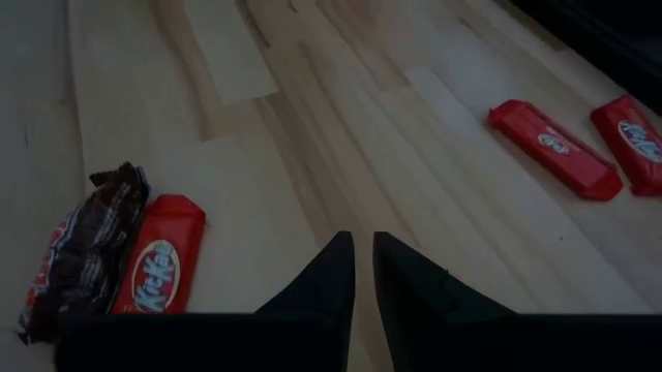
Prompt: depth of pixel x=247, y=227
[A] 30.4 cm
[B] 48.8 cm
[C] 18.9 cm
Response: C

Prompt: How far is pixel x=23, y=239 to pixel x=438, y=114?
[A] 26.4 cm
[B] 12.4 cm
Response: A

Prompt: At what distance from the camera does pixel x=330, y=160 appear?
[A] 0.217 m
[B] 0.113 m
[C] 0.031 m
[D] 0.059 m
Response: A

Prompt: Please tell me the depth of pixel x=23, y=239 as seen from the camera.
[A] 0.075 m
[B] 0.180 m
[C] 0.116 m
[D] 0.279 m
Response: B

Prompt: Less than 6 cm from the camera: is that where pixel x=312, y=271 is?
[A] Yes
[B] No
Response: B

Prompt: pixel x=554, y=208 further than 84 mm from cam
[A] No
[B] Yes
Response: B

